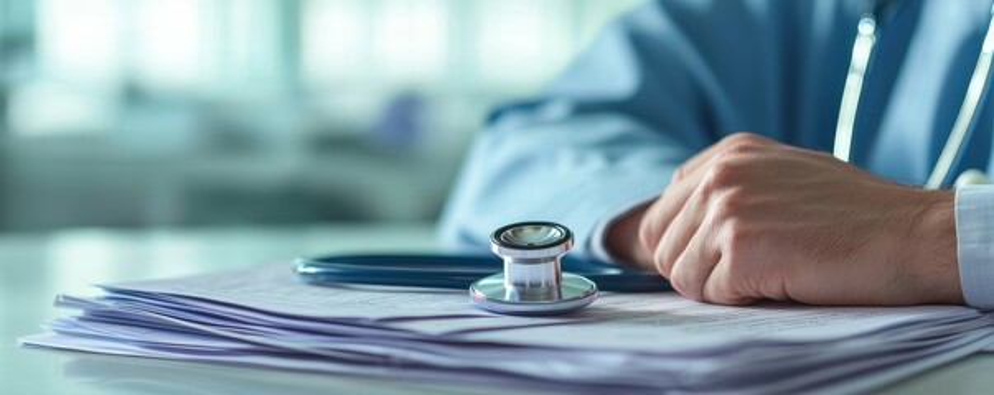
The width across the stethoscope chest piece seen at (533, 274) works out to 4.5cm.
